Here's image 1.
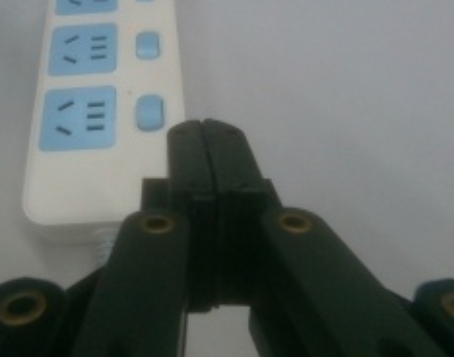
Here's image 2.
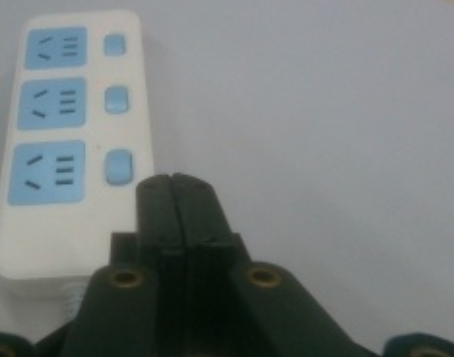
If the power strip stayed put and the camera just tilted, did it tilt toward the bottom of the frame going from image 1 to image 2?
no
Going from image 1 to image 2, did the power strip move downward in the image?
yes
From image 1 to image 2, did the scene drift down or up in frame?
down
